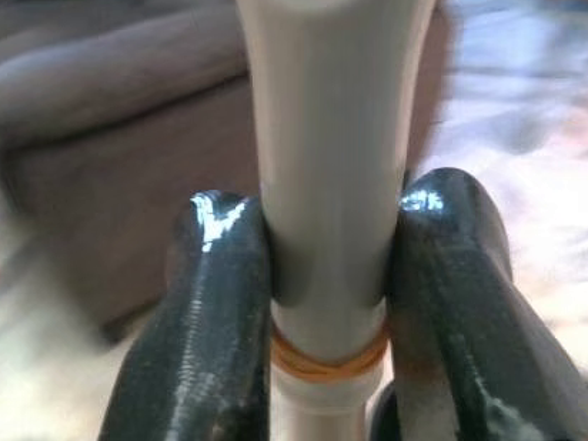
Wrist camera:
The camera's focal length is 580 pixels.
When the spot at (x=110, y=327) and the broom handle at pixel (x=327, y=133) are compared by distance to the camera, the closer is the broom handle at pixel (x=327, y=133).
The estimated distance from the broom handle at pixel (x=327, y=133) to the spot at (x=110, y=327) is 101.1 centimeters.
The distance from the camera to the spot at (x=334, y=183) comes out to 7.7 centimeters.
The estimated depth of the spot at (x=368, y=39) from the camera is 6.3 centimeters.
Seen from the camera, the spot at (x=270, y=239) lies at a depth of 8.8 centimeters.
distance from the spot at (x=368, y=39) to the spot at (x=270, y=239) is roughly 3.5 centimeters
